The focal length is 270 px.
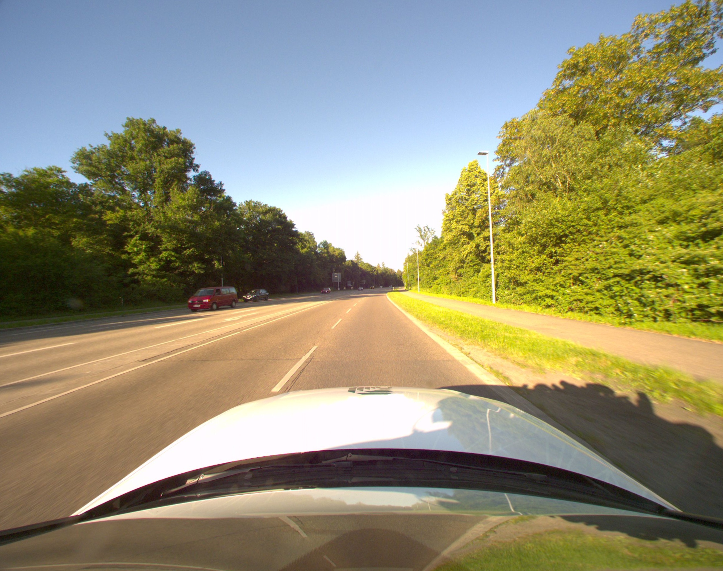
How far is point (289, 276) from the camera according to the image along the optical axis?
58.7 meters

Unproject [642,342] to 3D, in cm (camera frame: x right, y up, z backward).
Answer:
(652, -136, -639)

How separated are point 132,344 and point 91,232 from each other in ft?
125

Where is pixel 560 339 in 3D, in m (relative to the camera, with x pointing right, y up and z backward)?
(4.90, -1.37, -6.83)

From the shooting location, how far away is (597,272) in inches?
410

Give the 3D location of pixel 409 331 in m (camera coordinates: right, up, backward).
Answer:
(1.46, -1.59, -9.12)

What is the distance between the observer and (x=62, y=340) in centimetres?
888

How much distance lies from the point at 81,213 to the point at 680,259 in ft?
148

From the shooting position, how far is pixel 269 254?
155 ft

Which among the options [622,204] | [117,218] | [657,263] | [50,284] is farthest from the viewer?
[117,218]

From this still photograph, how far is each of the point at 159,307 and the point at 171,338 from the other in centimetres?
2655

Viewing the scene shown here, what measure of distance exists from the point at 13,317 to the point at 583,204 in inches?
1360

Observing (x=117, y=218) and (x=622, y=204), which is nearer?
(x=622, y=204)

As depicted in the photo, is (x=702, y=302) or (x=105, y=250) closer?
(x=702, y=302)

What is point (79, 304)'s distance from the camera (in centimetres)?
2300

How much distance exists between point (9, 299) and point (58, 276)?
2889 mm

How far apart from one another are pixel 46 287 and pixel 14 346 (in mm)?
18713

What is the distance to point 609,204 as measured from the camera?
10504mm

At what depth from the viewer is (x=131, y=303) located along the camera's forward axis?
27.9 metres

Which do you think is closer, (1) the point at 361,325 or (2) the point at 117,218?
(1) the point at 361,325

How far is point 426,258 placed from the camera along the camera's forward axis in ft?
181

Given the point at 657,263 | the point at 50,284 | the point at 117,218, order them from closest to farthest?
1. the point at 657,263
2. the point at 50,284
3. the point at 117,218

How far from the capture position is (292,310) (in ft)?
61.7
